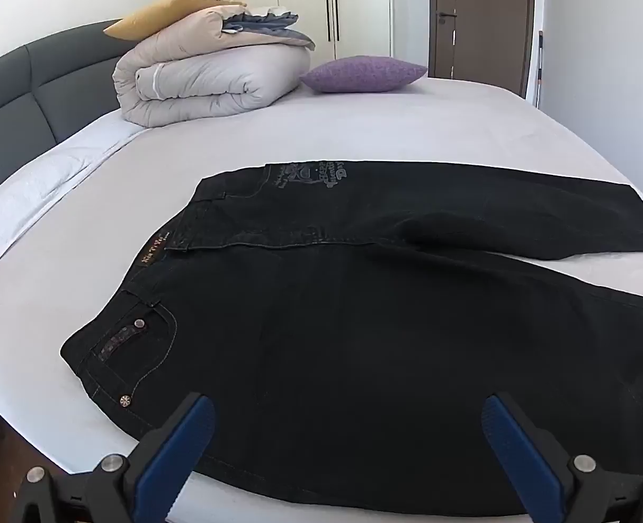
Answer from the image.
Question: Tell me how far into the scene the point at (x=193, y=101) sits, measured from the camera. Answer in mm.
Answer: Around 894 mm.

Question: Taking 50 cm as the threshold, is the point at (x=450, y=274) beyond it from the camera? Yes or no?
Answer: no

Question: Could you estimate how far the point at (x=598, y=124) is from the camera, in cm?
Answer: Approximately 129.0 cm.

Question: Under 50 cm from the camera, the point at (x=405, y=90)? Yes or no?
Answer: no

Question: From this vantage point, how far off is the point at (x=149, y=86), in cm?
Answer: About 88.1 cm from the camera.

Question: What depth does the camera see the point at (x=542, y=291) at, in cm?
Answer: The camera is 22.2 cm from the point at (x=542, y=291).

